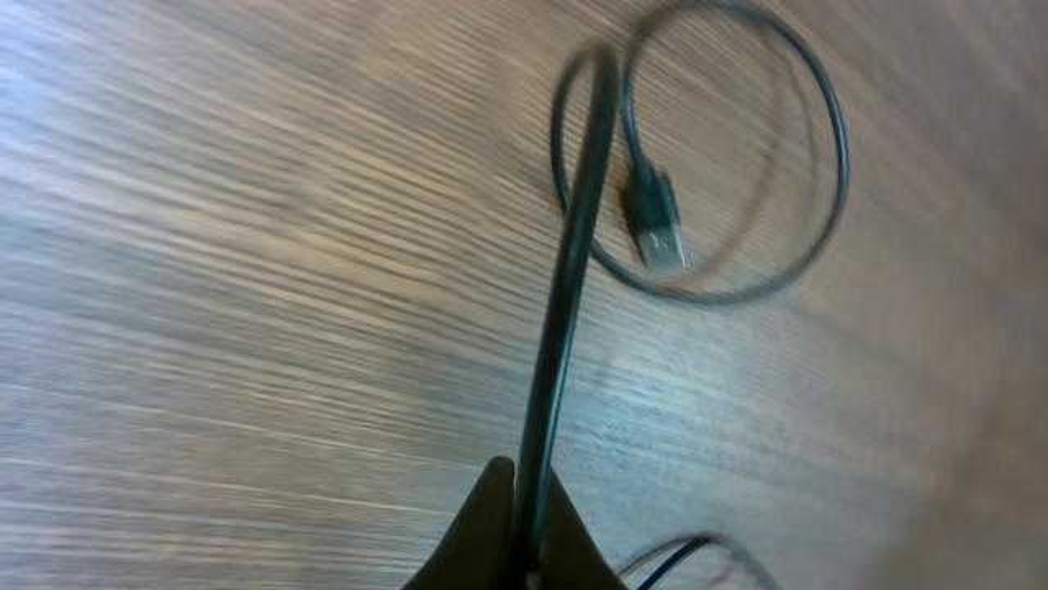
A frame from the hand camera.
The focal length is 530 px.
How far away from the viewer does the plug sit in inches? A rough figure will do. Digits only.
7
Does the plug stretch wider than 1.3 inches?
No.
